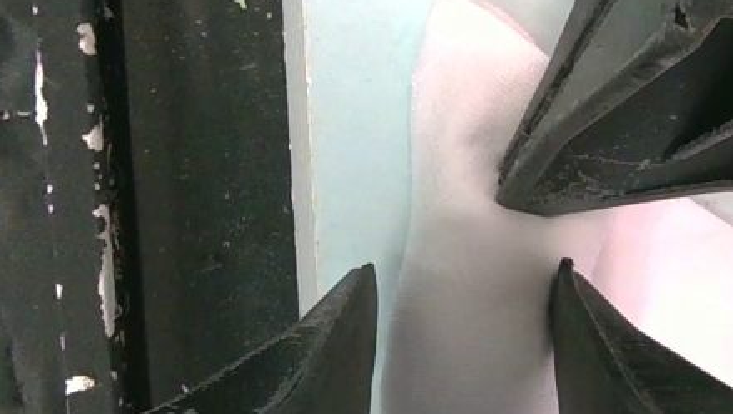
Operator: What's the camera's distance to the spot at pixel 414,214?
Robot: 6.4 in from the camera.
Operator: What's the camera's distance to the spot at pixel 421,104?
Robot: 6.5 in from the camera.
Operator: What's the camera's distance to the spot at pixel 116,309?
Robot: 5.8 in from the camera.
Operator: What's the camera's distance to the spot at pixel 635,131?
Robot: 4.6 in from the camera.
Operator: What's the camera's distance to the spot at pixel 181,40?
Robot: 6.5 in from the camera.
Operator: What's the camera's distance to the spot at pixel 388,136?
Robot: 6.5 in from the camera.
